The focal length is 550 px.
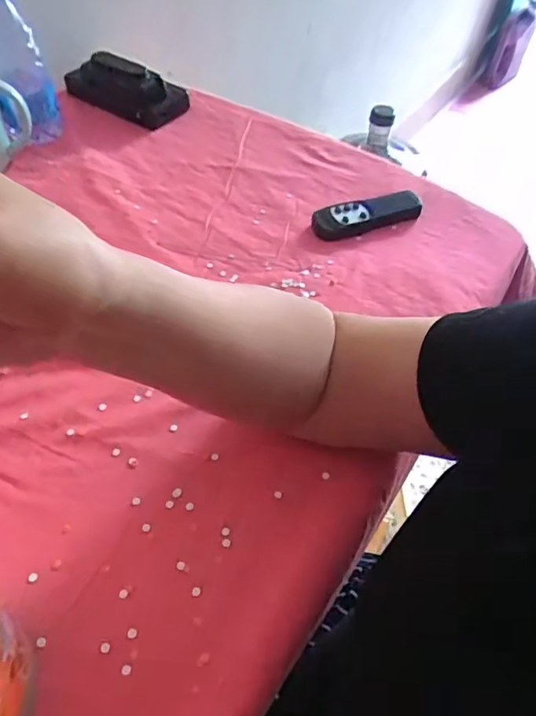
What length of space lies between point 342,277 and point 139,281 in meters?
0.31

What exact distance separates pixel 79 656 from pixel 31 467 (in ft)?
0.43

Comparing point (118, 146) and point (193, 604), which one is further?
point (118, 146)

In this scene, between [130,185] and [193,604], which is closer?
[193,604]

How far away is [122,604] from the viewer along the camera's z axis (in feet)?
1.09

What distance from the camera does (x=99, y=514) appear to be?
0.37 meters

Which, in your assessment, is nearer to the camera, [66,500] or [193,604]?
[193,604]

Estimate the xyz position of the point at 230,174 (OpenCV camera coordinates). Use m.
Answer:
(-0.042, -0.206, 0.614)

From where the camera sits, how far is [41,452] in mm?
392

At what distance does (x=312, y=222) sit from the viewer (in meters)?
0.56

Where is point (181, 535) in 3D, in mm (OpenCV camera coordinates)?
(-57, 116, 358)

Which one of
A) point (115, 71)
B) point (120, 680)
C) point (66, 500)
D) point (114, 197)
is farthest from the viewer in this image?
point (115, 71)

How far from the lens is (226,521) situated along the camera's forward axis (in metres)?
0.36

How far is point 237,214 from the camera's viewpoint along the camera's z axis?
0.57 metres

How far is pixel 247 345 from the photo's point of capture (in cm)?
29.7

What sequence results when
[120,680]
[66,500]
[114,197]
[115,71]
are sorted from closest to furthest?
[120,680], [66,500], [114,197], [115,71]

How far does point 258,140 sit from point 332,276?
25.3 centimetres

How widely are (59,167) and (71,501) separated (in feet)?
1.28

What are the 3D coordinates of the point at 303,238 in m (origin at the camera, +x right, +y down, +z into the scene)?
(0.036, -0.120, 0.551)

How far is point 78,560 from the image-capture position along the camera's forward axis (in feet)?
1.14

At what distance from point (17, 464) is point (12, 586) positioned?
8.5 cm

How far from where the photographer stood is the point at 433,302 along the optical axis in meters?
0.49

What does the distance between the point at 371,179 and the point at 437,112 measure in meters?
2.33
